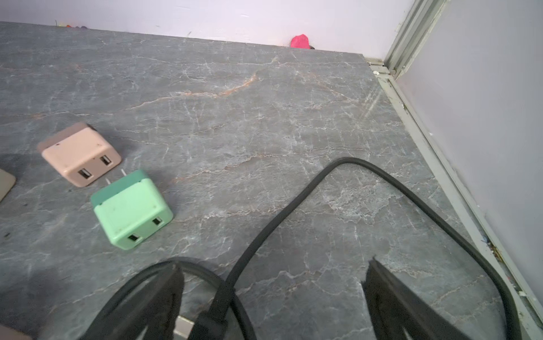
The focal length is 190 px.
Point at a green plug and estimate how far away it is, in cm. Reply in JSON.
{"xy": [133, 211], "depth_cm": 14.4}
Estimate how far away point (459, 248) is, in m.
0.18
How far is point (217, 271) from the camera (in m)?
0.15
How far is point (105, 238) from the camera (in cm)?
15.6
